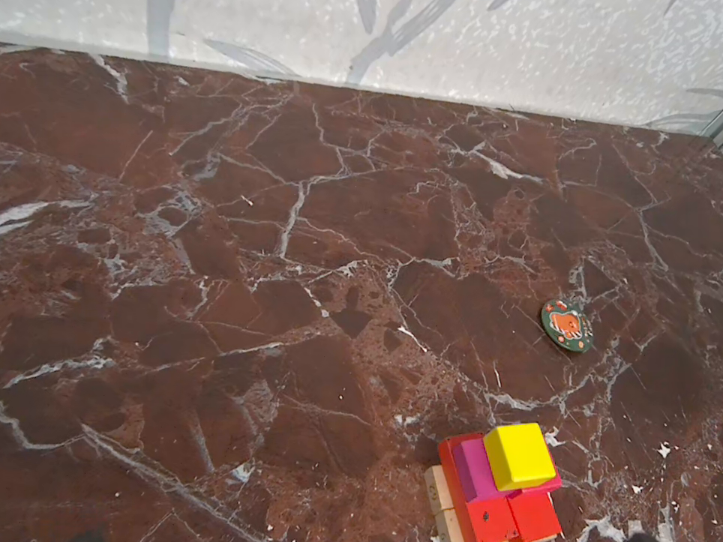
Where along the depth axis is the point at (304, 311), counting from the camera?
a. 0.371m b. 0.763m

a. 0.371m

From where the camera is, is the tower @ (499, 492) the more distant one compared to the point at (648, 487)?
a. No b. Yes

a. No

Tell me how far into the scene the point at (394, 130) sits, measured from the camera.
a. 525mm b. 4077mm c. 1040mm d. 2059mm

a. 525mm

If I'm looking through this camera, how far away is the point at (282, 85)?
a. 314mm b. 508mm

b. 508mm

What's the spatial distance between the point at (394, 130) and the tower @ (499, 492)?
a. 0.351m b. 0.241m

a. 0.351m

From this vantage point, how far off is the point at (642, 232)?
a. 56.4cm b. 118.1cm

a. 56.4cm

